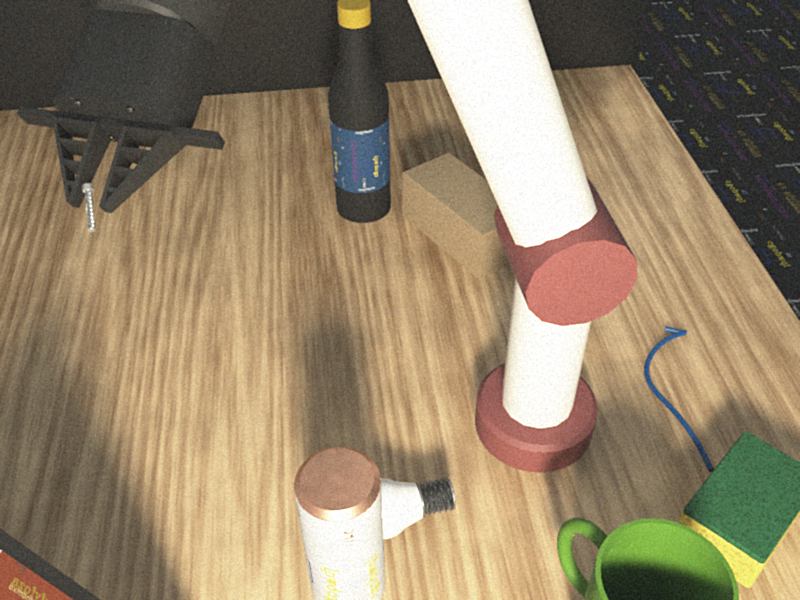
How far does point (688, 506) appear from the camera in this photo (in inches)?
23.60

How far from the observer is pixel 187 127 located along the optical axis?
49.5 cm

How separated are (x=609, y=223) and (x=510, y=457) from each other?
0.722ft

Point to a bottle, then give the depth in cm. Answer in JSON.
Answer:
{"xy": [359, 121], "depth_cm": 81.2}

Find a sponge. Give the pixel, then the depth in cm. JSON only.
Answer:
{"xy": [747, 505], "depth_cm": 60.0}

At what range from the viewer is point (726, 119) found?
246.9 centimetres

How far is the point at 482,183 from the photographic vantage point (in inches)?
33.52

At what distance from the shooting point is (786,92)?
101.41 inches

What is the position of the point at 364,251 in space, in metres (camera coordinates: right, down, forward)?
(-0.037, -0.050, 0.865)

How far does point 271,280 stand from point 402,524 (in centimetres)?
31.9

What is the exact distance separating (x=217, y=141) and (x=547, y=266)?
0.694ft

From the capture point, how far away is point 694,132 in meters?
2.42

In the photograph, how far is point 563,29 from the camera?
109.5 centimetres

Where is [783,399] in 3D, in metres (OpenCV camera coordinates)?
(0.330, 0.086, 0.720)

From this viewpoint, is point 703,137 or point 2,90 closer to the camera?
point 2,90

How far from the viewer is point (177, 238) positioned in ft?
2.90

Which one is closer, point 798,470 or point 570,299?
point 570,299

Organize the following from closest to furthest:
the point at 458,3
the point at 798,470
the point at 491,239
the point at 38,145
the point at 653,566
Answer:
the point at 458,3 → the point at 653,566 → the point at 798,470 → the point at 491,239 → the point at 38,145

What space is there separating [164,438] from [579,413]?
341 millimetres
